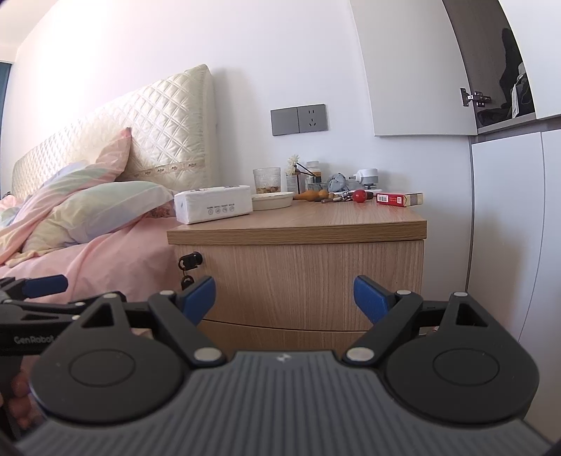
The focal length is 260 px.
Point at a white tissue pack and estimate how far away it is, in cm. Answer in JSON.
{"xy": [201, 205], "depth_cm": 44.7}
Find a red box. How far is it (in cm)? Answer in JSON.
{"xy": [402, 200], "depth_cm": 42.8}
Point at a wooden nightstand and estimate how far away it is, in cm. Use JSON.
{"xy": [285, 268], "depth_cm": 37.0}
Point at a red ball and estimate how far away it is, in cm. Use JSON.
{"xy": [359, 195], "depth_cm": 54.4}
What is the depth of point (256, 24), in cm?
73.3
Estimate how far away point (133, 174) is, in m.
0.758
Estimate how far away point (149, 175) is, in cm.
74.2
